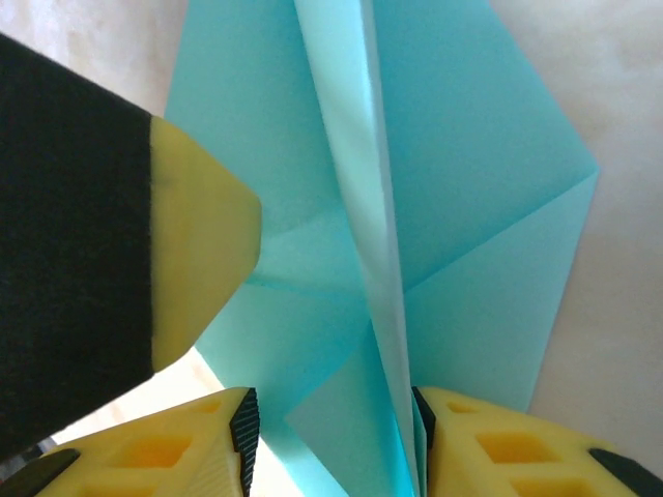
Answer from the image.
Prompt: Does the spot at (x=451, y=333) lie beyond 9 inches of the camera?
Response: no

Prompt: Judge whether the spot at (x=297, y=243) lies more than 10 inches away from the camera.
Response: no

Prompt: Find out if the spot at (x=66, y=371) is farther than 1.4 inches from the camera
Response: yes

